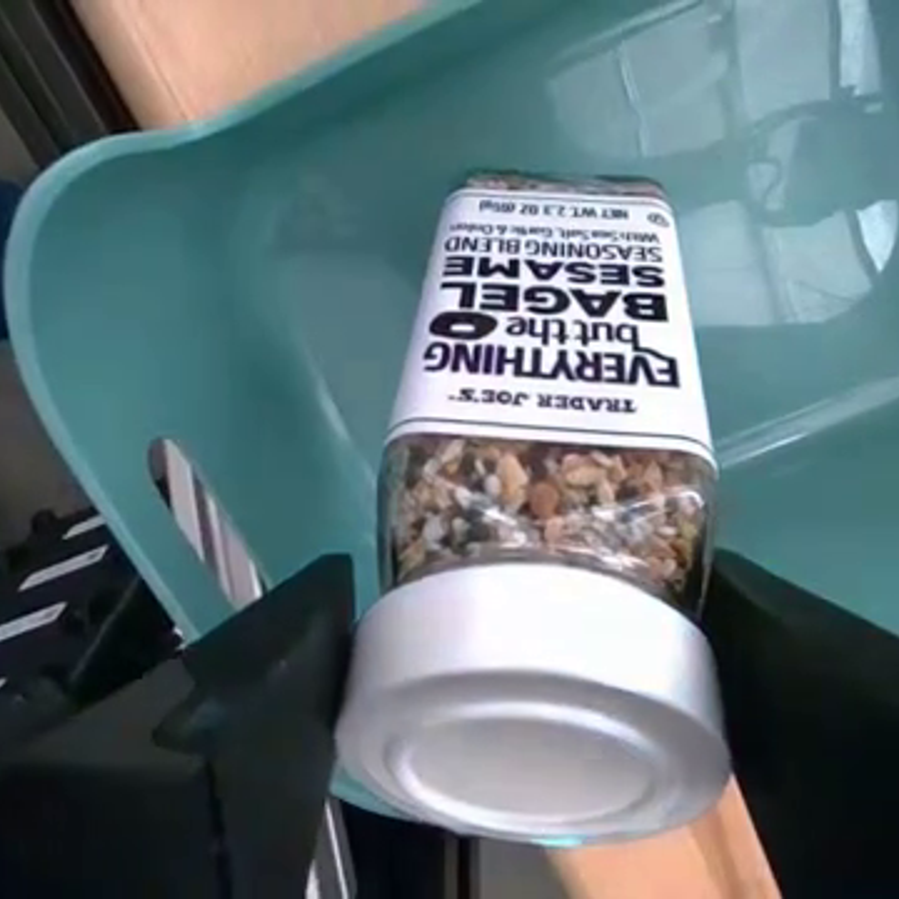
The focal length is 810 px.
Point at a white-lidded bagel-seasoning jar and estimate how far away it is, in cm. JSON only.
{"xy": [530, 715], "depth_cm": 8.3}
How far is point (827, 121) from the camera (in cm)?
18.0
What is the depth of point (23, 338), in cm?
12.2
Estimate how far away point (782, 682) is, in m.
0.083
